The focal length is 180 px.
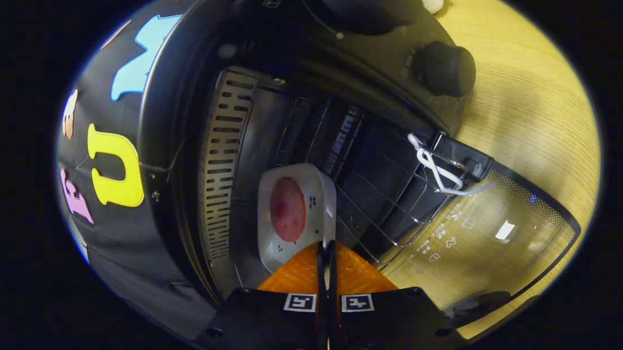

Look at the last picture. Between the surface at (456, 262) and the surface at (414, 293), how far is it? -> Around 9.4 centimeters.
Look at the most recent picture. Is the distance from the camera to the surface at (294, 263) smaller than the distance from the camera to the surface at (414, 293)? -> Nope.
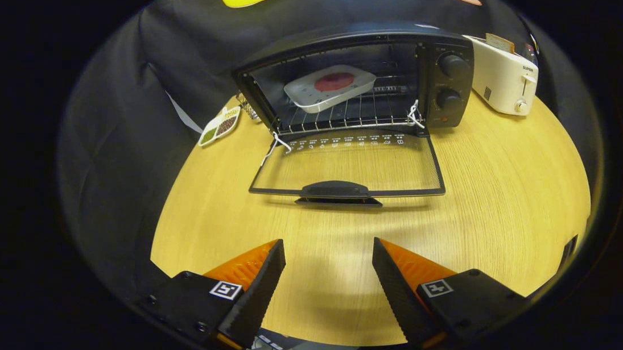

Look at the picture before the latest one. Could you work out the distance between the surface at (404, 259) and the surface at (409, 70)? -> Around 18.4 centimeters.
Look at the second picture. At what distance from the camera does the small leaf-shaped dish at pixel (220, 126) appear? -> Around 52.8 centimeters.
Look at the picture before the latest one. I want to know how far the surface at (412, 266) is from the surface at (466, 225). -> Around 7.3 centimeters.
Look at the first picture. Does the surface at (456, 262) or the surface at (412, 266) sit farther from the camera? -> The surface at (412, 266).
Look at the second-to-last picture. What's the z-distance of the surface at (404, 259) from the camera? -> Around 14.9 centimeters.
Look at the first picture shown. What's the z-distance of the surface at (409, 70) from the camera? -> Around 6.1 centimeters.
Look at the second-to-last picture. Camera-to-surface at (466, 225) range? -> Around 10.5 centimeters.
